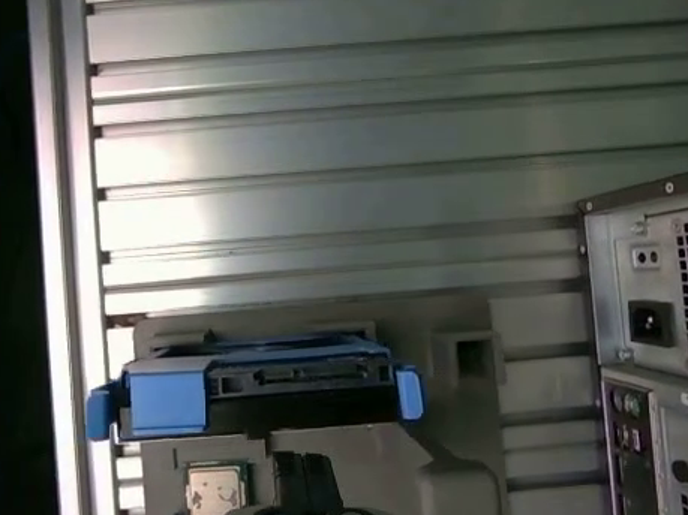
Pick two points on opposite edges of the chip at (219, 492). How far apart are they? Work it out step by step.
Actual size: about 3.7 cm
Endpoints: (186, 492), (251, 492)
Size in pixels = 251 - 186 = 65 px
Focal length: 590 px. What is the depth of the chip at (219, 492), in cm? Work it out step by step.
Depth = focal length * actual size / size in pixels = 590 * 3.7 / 65 = 33.6 cm
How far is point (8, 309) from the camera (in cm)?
118.8
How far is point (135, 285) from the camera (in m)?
0.369
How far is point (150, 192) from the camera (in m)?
0.371
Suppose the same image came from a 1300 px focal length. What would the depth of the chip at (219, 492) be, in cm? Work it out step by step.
Depth = focal length * actual size / size in pixels = 1300 * 3.7 / 65 = 74.0 cm
